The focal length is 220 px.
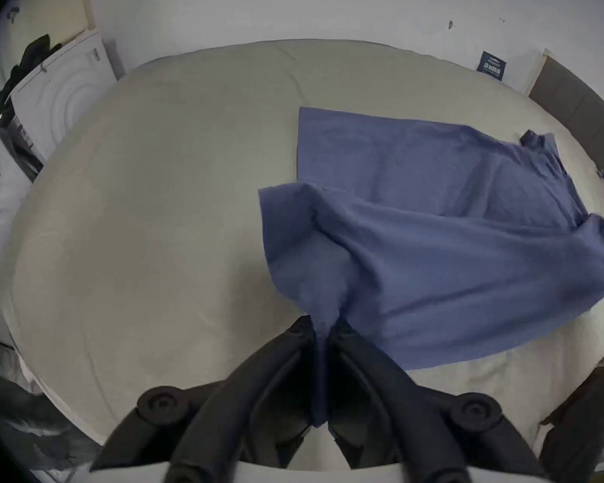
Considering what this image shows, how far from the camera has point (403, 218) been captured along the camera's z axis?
0.179m

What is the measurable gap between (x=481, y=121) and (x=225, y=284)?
54.7cm

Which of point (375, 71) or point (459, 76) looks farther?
point (459, 76)

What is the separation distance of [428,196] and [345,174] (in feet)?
0.309

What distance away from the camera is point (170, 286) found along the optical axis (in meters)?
0.181

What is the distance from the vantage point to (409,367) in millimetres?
144

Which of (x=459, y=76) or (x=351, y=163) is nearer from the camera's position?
(x=351, y=163)

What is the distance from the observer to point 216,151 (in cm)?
25.5

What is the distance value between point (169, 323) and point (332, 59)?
2.111 ft

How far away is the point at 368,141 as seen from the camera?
0.235 m

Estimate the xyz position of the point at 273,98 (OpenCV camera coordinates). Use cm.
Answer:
(-5.3, -24.0, 31.4)

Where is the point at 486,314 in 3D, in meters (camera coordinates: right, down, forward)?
(0.171, 0.073, 0.147)

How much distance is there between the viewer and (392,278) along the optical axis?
6.41 inches

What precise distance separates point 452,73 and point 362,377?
2.924ft

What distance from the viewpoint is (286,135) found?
0.262 metres

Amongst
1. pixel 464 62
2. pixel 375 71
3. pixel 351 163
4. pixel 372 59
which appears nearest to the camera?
pixel 351 163

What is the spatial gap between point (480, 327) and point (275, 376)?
191mm

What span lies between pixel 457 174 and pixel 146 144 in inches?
18.21

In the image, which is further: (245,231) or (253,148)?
(253,148)

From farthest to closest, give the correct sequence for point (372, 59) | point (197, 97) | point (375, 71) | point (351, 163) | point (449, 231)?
point (372, 59), point (375, 71), point (197, 97), point (351, 163), point (449, 231)

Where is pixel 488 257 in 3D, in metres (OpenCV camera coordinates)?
(0.189, 0.020, 0.168)

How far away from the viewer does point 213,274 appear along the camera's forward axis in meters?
0.184

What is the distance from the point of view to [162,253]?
195 mm
